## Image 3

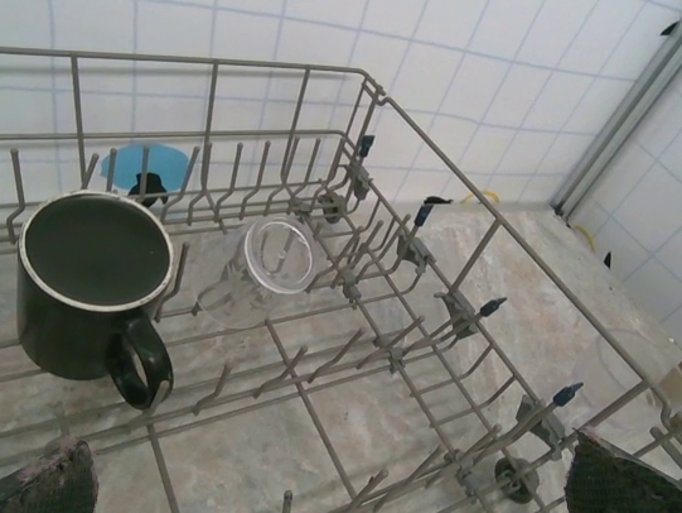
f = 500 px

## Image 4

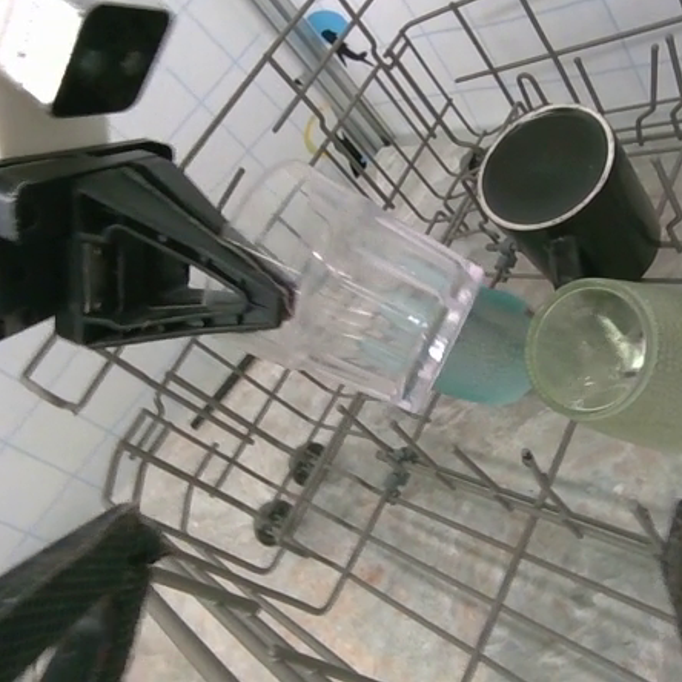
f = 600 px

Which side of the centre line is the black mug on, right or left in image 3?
left
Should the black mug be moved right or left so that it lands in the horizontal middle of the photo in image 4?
left
